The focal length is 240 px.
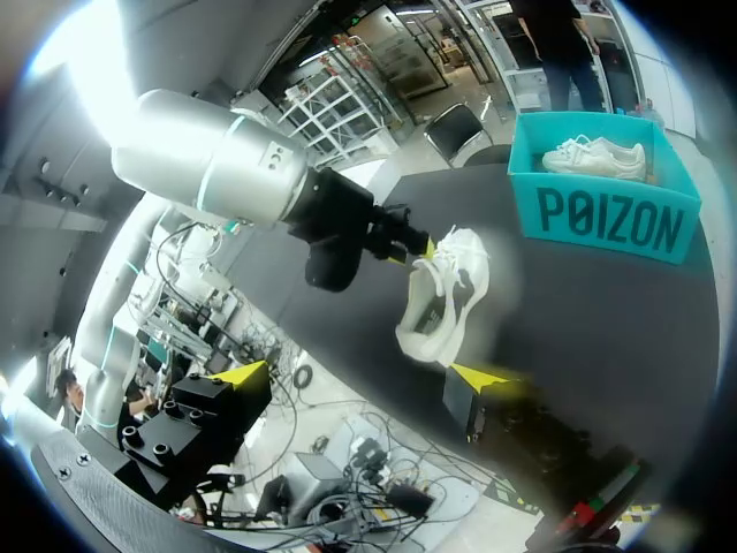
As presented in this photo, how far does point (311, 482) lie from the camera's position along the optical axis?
0.783 metres

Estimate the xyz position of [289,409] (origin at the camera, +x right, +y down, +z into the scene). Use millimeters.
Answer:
(-528, 970, 1574)

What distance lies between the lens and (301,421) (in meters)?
1.448

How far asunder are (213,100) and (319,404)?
556.7 centimetres

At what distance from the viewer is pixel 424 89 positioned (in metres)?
4.095

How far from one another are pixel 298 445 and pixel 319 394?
15.98 inches

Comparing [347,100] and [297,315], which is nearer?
[297,315]

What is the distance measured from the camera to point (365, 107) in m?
2.992

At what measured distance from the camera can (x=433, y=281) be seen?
39.0 cm

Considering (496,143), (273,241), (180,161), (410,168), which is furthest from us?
(410,168)

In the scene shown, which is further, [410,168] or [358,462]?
[410,168]

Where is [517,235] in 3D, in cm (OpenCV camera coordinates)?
(33.1, -9.2, 42.8)

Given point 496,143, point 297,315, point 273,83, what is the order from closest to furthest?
1. point 297,315
2. point 496,143
3. point 273,83

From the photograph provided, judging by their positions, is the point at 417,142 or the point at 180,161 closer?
the point at 180,161

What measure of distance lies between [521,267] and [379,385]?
1.173ft

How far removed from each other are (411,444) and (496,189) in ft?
3.482

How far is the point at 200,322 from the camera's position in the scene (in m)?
2.972

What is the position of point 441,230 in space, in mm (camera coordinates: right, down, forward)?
(203, -121, 578)

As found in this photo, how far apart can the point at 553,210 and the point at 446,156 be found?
0.742m

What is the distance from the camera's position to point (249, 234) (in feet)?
6.392

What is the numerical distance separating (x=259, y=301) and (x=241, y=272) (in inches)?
22.51

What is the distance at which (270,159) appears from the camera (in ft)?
0.561

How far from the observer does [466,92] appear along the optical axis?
3147 mm
